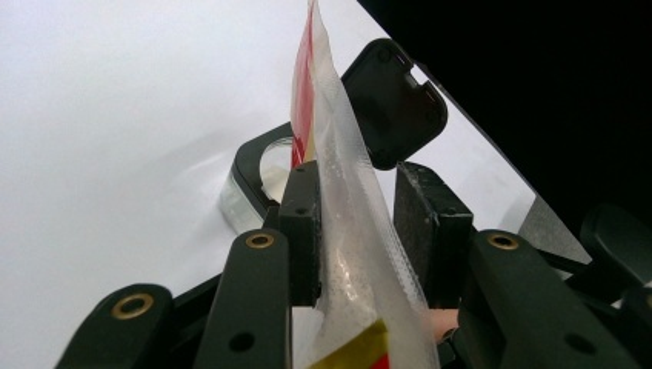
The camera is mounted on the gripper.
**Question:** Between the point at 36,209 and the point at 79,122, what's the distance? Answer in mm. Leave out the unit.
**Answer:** 75

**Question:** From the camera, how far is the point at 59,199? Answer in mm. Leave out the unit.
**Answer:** 236

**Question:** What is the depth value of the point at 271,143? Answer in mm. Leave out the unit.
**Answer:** 230

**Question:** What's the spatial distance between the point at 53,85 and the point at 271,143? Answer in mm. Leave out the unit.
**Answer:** 191

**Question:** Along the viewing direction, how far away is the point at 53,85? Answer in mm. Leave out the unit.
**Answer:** 264

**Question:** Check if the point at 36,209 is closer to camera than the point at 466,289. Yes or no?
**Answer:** no

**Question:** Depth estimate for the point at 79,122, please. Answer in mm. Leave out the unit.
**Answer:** 261

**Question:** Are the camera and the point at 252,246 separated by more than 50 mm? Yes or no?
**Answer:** yes

